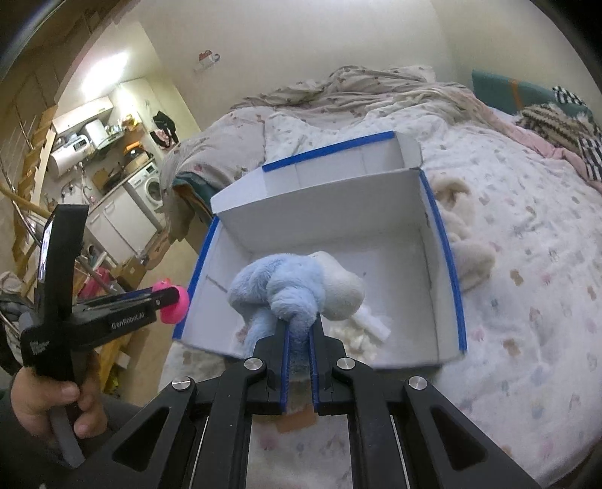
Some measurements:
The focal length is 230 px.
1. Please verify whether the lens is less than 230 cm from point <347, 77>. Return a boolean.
True
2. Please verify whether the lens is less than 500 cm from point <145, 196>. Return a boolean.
True
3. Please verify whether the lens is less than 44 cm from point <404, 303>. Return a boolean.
True
